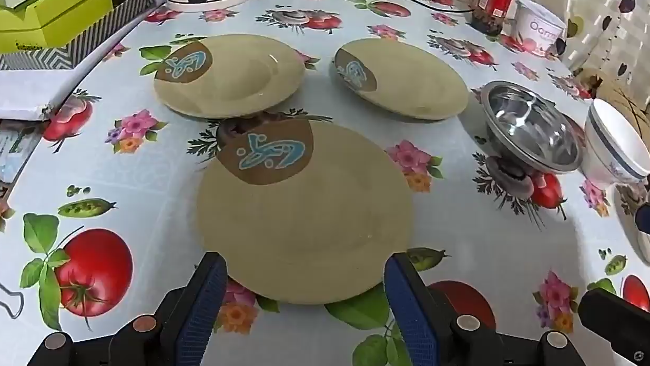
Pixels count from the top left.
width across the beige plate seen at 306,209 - 14.7 cm
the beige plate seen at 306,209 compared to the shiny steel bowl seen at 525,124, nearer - the beige plate
